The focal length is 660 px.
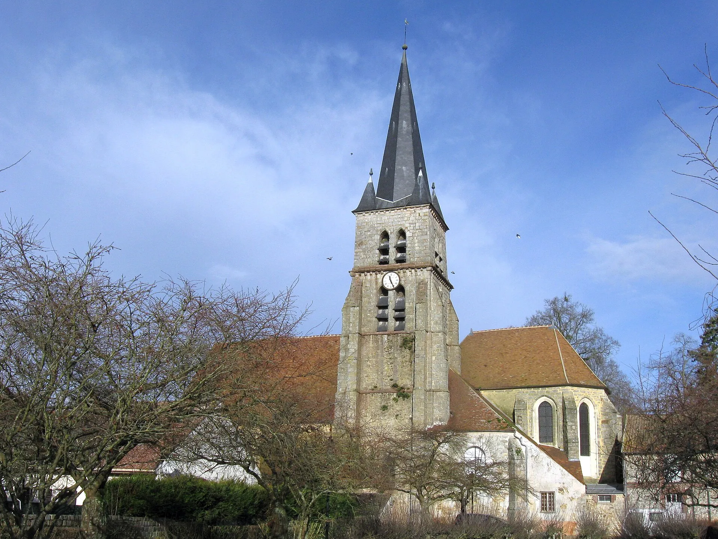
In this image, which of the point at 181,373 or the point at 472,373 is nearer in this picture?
the point at 181,373

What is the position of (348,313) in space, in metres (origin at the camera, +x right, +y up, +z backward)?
(-0.46, -1.99, -30.16)

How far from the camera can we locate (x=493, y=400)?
33005mm

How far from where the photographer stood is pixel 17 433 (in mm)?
6388

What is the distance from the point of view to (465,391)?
29.9 meters

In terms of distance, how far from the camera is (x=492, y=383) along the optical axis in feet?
109

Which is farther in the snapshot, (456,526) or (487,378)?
(487,378)

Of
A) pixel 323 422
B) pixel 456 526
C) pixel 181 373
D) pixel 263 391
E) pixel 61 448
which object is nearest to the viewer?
pixel 61 448

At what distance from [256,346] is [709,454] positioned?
28.5 ft

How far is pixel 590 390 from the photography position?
105ft

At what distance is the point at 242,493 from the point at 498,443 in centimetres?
1071

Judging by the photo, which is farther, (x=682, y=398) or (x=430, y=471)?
(x=430, y=471)

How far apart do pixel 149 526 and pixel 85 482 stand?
1077 centimetres

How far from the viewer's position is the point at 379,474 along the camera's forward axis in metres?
21.1

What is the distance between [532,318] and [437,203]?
57.0 feet

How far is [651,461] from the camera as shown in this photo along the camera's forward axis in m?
16.3

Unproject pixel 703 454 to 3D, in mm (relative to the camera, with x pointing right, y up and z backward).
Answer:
(5230, -2809, -9954)

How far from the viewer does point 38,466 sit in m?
6.59

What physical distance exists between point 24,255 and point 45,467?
2.93 meters

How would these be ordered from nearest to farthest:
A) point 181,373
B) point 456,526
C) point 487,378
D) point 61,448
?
point 61,448 < point 181,373 < point 456,526 < point 487,378

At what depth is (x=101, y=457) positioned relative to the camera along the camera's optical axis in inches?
280

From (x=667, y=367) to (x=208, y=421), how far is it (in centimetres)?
1483

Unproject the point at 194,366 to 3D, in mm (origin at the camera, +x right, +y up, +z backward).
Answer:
(-2024, -1195, -8144)
